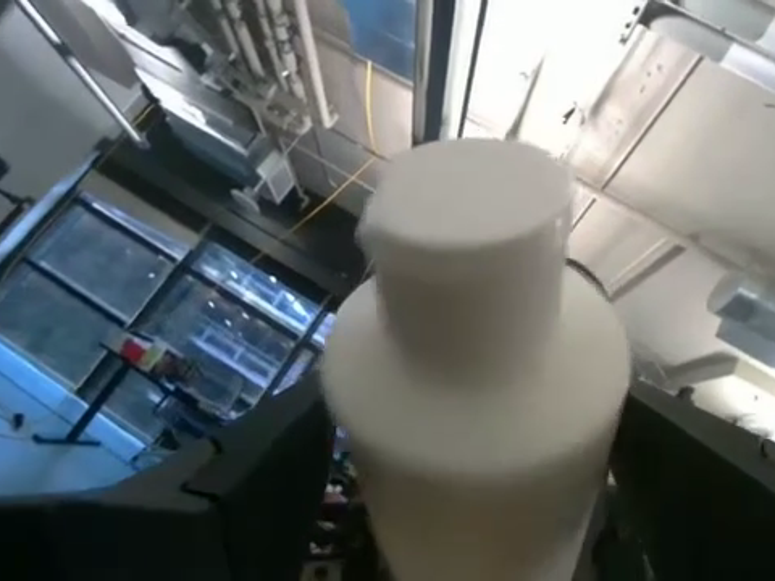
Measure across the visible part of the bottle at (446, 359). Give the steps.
Real size ≈ 5.1 cm
Edges: (323, 359), (628, 359)
Size in pixels = 628 - 323 = 305 px
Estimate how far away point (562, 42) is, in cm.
225.8
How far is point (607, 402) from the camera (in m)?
0.08
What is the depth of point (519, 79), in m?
2.56
